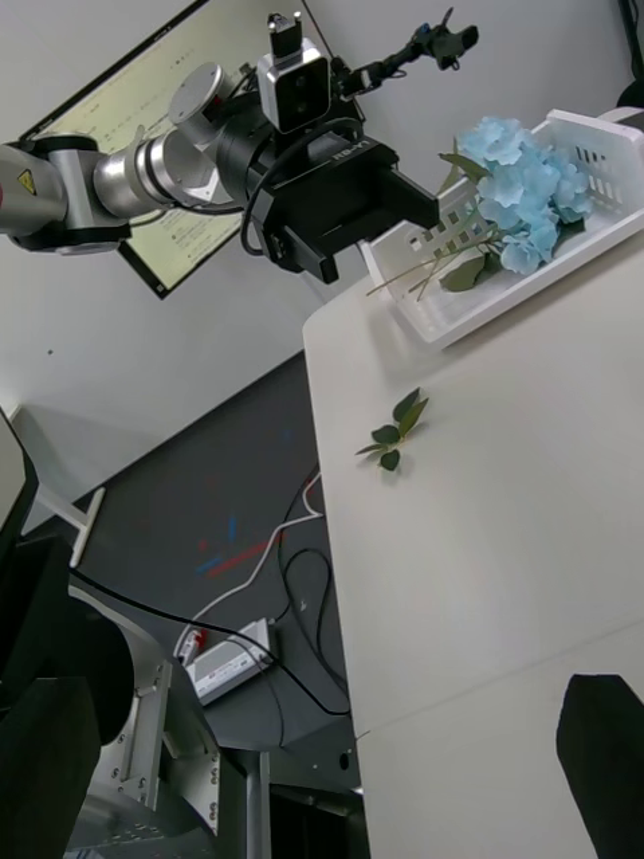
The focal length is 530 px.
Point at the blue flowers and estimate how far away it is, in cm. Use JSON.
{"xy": [526, 187], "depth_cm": 72.3}
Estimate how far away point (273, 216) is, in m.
0.375
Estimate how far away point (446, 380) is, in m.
0.733
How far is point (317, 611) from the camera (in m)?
1.635
